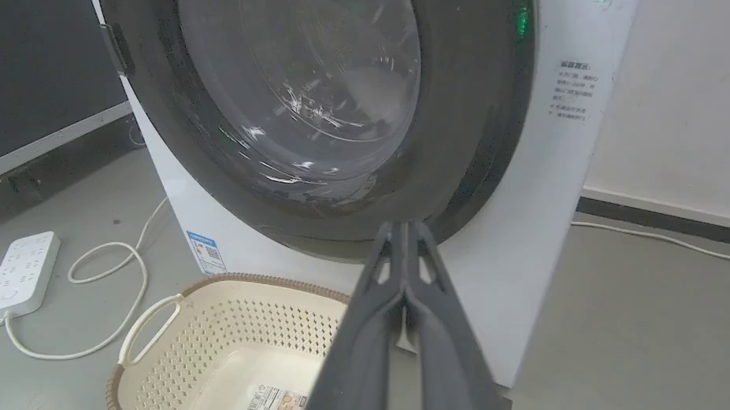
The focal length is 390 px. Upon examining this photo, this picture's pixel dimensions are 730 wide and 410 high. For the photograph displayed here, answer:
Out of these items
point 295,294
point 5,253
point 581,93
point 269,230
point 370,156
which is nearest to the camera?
point 581,93

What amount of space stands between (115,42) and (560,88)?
0.49m

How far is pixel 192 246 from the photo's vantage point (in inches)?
29.05

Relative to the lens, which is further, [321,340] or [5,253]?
[5,253]

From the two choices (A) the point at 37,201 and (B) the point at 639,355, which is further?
(A) the point at 37,201

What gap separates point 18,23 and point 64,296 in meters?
0.65

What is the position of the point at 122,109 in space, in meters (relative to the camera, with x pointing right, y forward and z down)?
(-0.735, 1.211, -0.289)

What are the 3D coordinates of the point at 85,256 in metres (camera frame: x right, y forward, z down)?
(-0.636, 0.906, 0.119)

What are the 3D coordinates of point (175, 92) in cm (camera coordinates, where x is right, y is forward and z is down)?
(-23.4, 49.2, -13.9)

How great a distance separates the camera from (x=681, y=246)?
0.79 meters

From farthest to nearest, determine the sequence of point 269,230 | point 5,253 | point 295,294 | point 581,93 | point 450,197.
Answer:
1. point 5,253
2. point 295,294
3. point 269,230
4. point 450,197
5. point 581,93

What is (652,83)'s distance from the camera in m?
0.70

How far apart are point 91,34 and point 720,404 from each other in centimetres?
158.9

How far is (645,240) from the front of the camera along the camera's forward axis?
81.6 cm

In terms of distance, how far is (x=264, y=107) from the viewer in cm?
52.7

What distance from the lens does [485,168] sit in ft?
1.03

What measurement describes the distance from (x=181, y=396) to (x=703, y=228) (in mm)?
1063

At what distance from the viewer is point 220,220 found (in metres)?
0.64

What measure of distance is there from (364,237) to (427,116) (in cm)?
16.4

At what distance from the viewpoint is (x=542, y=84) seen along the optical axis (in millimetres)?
305

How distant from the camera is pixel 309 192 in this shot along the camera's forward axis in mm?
462

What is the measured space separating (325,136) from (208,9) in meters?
0.20

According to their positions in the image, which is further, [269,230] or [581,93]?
[269,230]
